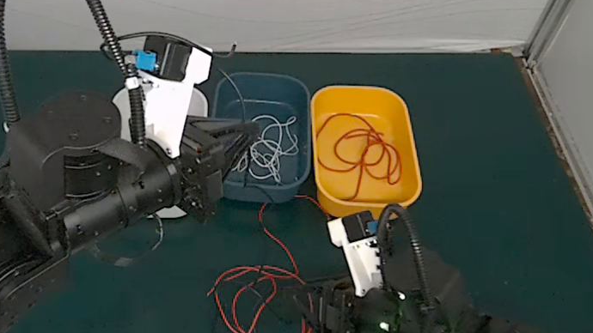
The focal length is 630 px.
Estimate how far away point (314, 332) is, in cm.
72.8
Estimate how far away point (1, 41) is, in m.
0.383
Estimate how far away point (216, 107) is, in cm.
106.5
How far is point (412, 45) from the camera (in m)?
1.270
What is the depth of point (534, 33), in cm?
124.3
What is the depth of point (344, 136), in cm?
110.1
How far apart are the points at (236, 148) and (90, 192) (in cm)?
17.1
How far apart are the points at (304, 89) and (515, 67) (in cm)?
46.2
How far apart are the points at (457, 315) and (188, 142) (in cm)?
33.3
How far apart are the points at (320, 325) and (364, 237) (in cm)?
11.3
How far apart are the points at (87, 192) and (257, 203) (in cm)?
60.8
